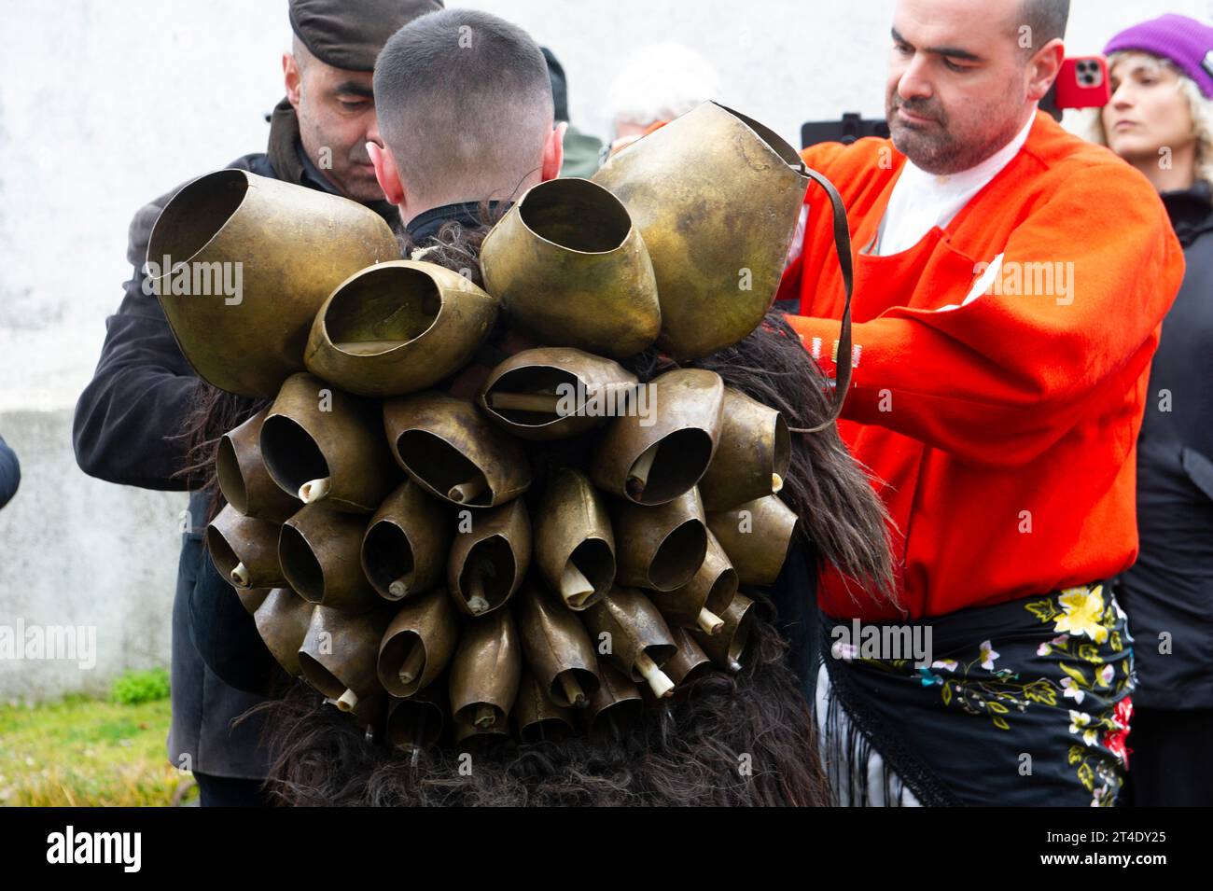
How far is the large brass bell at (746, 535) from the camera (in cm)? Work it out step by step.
Opposite edges: (719, 543), (797, 516)
True span ≈ 9.3 cm
Span in pixels = √((797 - 719)² + (543 - 516)²) = 83 px
Focal length ≈ 1310 px
Distance from the camera = focal length · true span / span in pixels = 1310 · 9.3 / 83 = 146.8 cm
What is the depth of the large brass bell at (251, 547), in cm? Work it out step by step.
Opposite edges: (233, 508), (234, 586)
True span ≈ 8.6 cm
Span in pixels = √((234 - 233)² + (586 - 508)²) = 78 px
Distance from the camera = focal length · true span / span in pixels = 1310 · 8.6 / 78 = 144.4 cm
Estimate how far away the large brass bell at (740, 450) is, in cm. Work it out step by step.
Opposite edges: (741, 392), (709, 513)
True span ≈ 13.3 cm
Span in pixels = √((741 - 709)² + (513 - 392)²) = 125 px
Distance from the camera = focal length · true span / span in pixels = 1310 · 13.3 / 125 = 139.4 cm
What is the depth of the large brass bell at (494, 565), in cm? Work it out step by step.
Opposite edges: (491, 509), (491, 612)
True span ≈ 10.6 cm
Span in pixels = 612 - 509 = 103 px
Distance from the camera = focal length · true span / span in pixels = 1310 · 10.6 / 103 = 134.8 cm
